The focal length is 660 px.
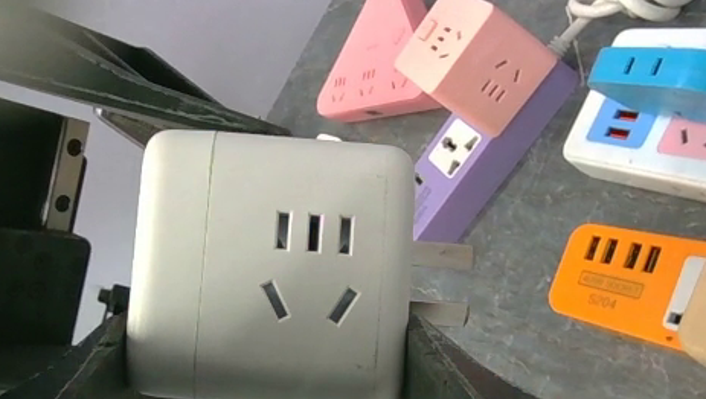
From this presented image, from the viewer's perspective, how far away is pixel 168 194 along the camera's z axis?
0.131 meters

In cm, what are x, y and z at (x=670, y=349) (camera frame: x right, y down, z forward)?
(14.9, 7.2, 32.4)

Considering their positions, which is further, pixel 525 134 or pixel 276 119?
pixel 276 119

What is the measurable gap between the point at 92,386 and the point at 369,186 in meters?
0.067

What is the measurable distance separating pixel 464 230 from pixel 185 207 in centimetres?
34.7

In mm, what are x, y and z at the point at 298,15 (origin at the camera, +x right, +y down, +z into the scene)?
(-69, -221, 813)

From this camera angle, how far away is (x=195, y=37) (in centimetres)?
77.1

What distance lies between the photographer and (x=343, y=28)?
710 millimetres

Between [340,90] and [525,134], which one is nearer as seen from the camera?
[525,134]

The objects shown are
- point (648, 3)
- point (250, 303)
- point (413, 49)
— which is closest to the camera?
point (250, 303)

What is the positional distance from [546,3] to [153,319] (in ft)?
1.411

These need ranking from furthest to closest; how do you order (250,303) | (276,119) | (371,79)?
1. (276,119)
2. (371,79)
3. (250,303)

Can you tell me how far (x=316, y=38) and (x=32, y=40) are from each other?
60.5 cm

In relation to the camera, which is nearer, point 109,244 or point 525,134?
point 525,134

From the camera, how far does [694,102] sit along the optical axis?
0.970ft

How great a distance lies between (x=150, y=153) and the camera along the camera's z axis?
13.4 centimetres

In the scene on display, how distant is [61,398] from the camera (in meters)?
0.088

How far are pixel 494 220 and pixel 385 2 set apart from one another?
0.227 meters

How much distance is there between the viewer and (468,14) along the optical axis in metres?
0.396

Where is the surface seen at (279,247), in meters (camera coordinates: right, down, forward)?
(-0.015, 0.010, 0.132)

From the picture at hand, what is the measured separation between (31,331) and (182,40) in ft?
2.010

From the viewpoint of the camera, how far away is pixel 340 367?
5.06 inches

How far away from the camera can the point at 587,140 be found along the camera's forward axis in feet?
1.225
